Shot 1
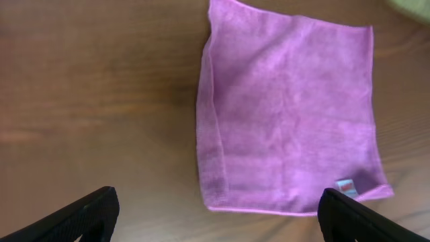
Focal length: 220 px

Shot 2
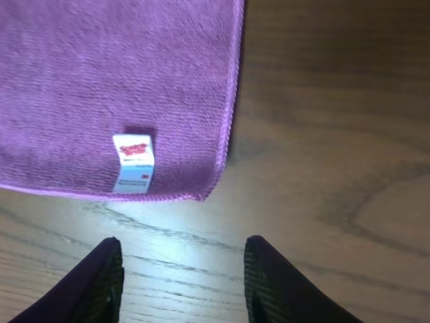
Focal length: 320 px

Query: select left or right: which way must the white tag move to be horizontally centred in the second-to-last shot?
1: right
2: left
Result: 2
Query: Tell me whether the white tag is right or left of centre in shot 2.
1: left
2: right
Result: 1
